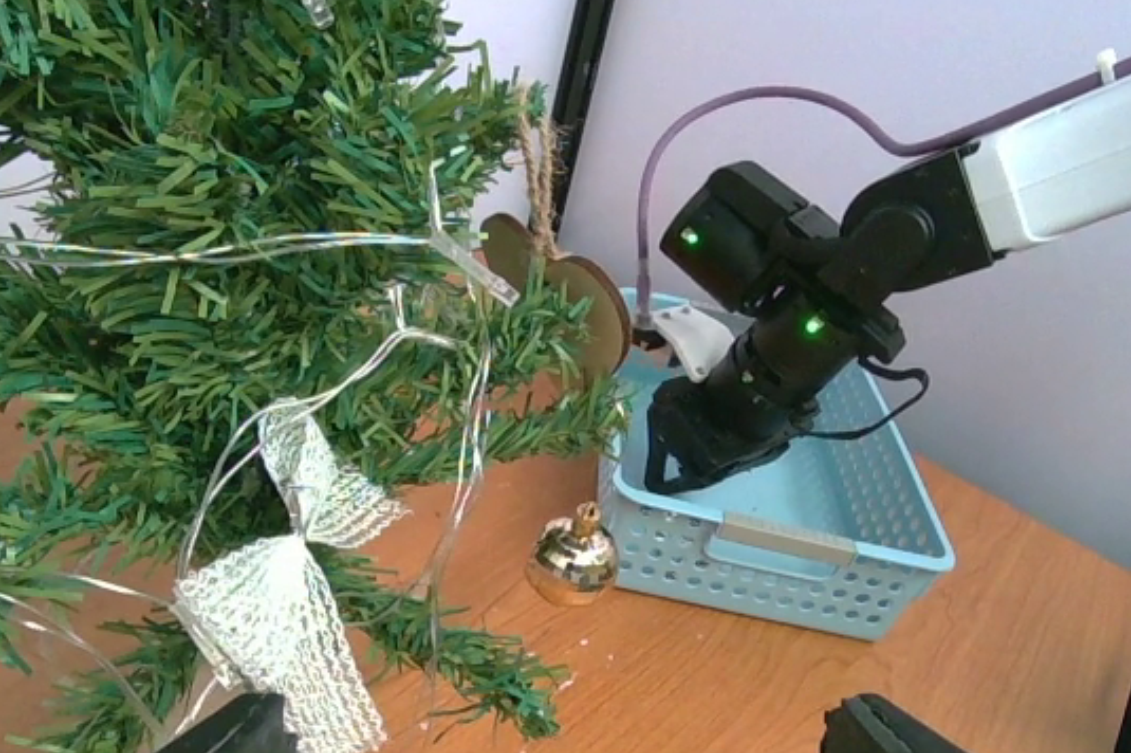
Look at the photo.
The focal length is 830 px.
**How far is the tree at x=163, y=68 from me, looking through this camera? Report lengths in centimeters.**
15.6cm

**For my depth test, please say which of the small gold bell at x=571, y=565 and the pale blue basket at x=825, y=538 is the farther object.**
the pale blue basket

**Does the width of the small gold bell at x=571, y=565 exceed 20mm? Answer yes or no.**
yes

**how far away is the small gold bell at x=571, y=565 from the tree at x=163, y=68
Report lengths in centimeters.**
22.6cm

